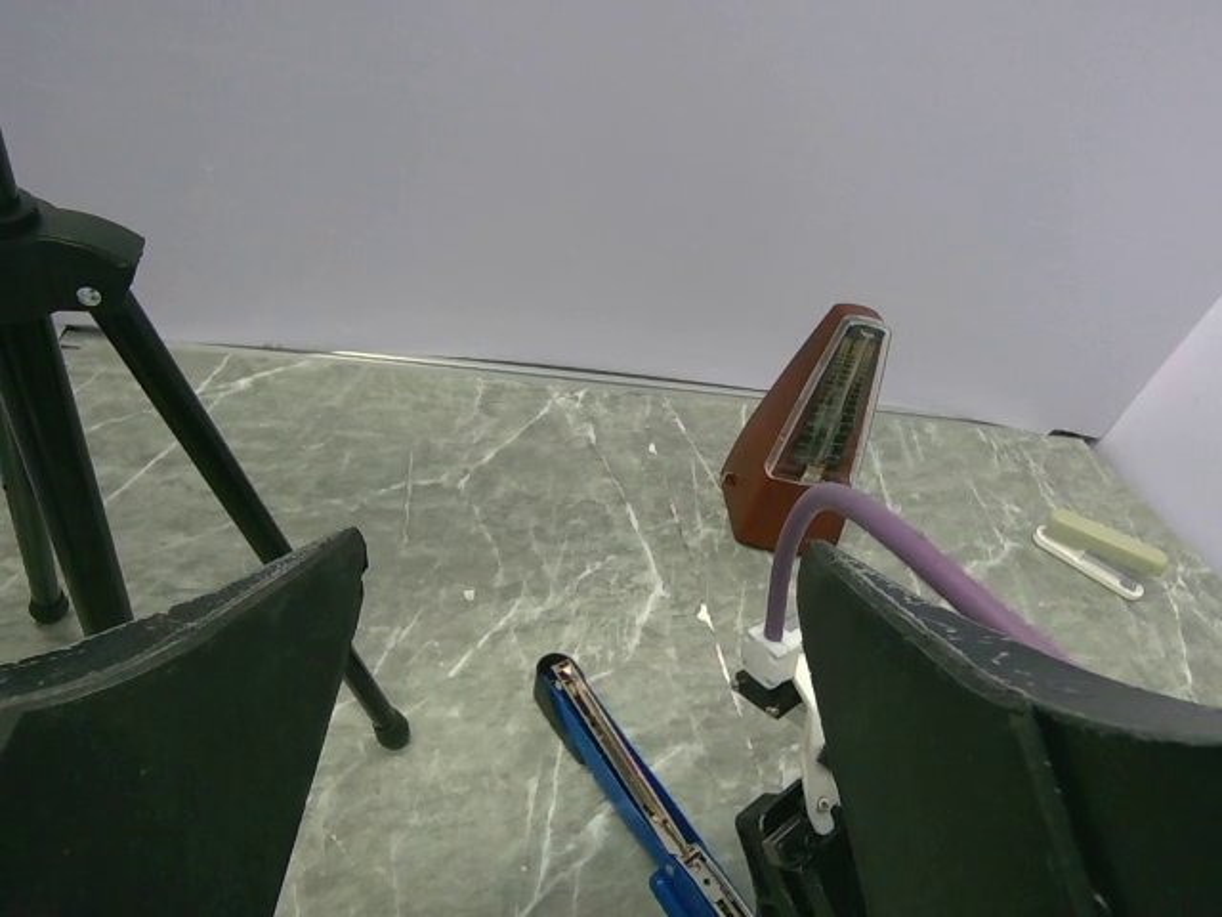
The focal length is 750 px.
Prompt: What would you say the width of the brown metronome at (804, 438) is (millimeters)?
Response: 90 millimeters

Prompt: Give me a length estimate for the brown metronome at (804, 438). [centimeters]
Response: 20.9 centimeters

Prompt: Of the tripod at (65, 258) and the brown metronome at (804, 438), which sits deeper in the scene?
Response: the brown metronome

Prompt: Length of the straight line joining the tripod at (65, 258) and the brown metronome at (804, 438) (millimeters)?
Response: 498 millimeters

